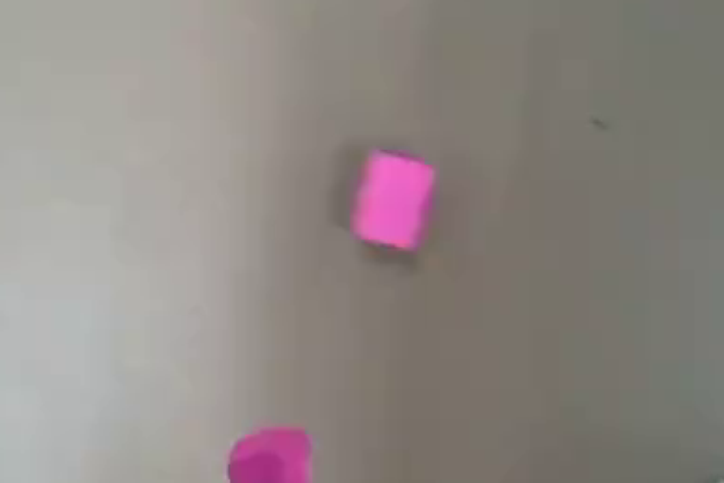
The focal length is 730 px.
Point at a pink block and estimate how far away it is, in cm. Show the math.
Location: (397, 182)
Endpoints: (382, 245), (403, 155)
Apparent size = √((403 − 382)² + (245 − 155)²) = 92 px
Physical size ≈ 3.4 cm
Distance from the camera = focal length × physical size / apparent size = 730 × 3.4 / 92 = 27.0 cm
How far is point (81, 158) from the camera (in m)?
0.282
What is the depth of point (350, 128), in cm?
27.9
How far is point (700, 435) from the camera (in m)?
0.301
